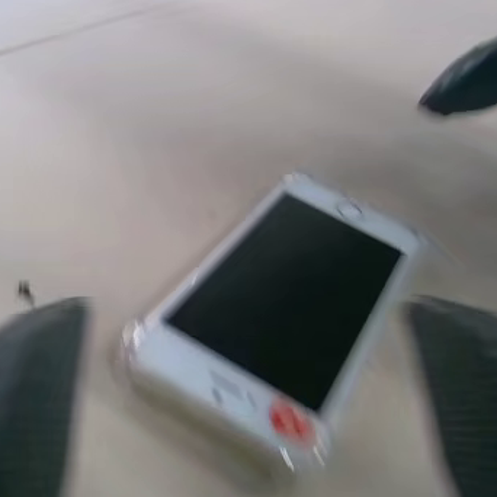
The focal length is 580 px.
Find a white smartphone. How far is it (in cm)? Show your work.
Location: (259, 345)
Edges: (194, 272), (366, 356)
Apparent span = √((366 - 194)² + (356 - 272)²) = 191 px
Actual span ≈ 5.5 cm
Depth = focal length × actual span / apparent span = 580 × 5.5 / 191 = 16.7 cm
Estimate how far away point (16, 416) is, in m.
0.07
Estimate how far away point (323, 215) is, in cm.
20.4
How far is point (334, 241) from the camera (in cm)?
19.6
